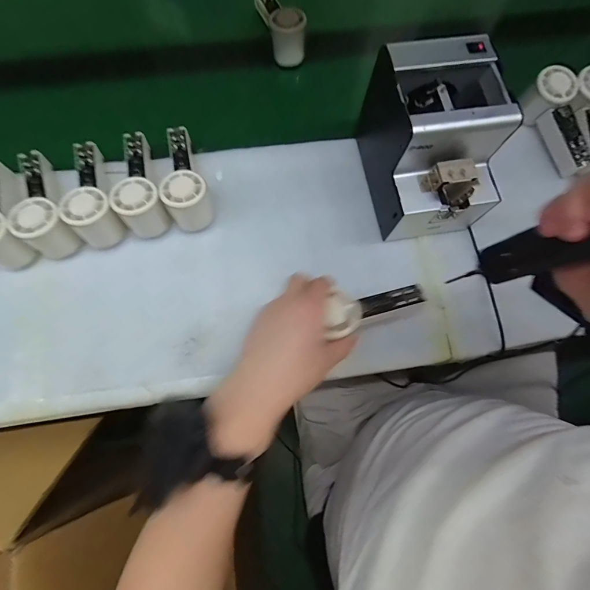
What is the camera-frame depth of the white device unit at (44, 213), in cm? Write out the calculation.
Edges: (20, 153), (63, 259)
Real size across the line of sight ≈ 15.0 cm
Size in pixels = √((63 − 20)² + (259 − 153)²) = 114 px
Focal length ≈ 320 px
Depth = focal length × real size ÷ size in pixels = 320 × 15.0 ÷ 114 = 42.1 cm
